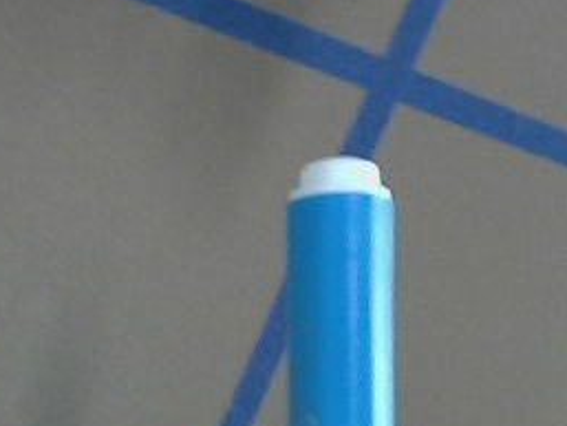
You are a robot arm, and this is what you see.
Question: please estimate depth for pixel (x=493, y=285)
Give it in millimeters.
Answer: 327mm

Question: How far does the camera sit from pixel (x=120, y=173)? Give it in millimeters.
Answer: 279mm

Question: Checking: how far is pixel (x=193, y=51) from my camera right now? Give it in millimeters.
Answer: 276mm

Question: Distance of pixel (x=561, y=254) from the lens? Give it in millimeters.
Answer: 332mm

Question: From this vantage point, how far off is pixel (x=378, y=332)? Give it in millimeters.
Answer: 136mm

